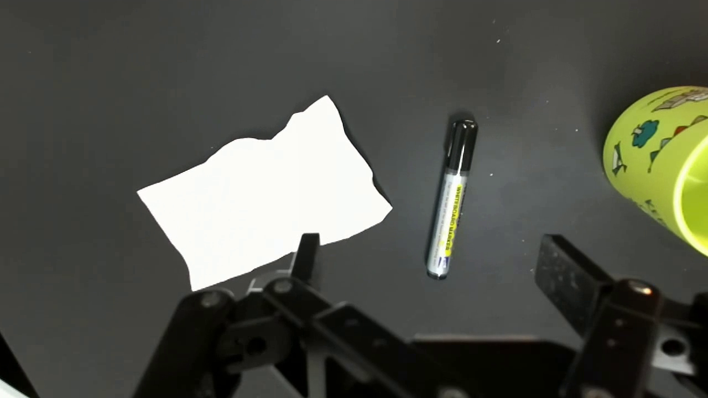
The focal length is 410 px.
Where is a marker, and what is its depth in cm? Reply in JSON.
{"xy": [458, 161], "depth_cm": 30.1}
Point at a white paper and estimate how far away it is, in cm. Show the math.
Position in the image: (284, 187)
Opposite edges: (235, 140), (290, 252)
Size in pixels = sqrt((290 - 235)^2 + (252 - 140)^2) = 125 px
True size: about 10.6 cm
Distance = focal length * true size / size in pixels = 410 * 10.6 / 125 = 34.8 cm
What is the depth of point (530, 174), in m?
0.31
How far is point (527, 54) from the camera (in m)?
0.28
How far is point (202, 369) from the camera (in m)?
0.08
